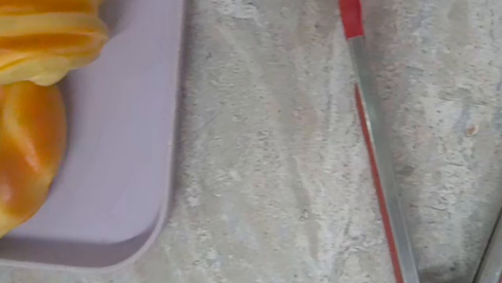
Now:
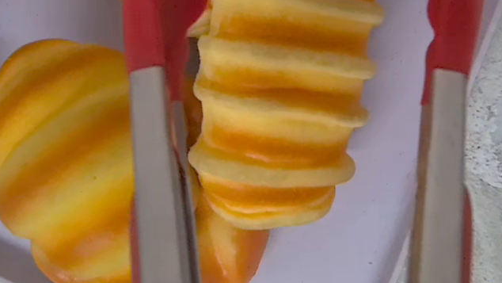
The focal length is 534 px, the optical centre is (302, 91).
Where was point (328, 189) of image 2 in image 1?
[72, 40]
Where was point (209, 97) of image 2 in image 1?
out of view
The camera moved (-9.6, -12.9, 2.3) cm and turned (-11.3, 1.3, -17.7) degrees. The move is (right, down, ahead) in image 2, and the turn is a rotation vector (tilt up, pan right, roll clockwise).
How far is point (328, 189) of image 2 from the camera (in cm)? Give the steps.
Same point in image 1: (72, 40)
Lens distortion: small, but non-square pixels can throw off triangulation
Estimated depth ≈ 19.2 cm
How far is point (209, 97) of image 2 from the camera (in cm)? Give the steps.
Same point in image 1: out of view, so can't triangulate
Estimated depth ≈ 17.6 cm
